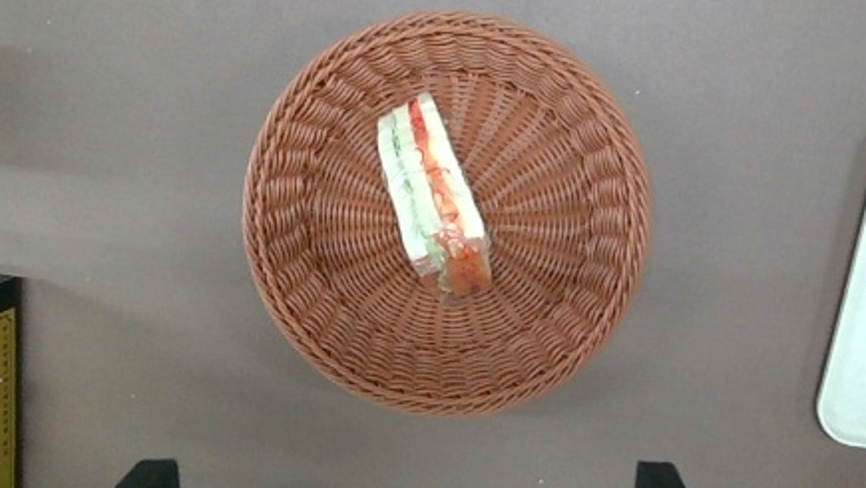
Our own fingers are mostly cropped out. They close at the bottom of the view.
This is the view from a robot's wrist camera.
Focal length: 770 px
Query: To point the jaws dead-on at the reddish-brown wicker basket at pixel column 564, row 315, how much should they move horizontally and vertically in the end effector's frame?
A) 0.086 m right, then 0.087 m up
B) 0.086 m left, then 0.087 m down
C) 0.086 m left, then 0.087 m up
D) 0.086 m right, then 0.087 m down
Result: D
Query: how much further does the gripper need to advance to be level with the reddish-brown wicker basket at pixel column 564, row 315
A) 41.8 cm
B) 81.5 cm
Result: A
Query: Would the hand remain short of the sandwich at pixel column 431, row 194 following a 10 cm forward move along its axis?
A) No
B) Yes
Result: B
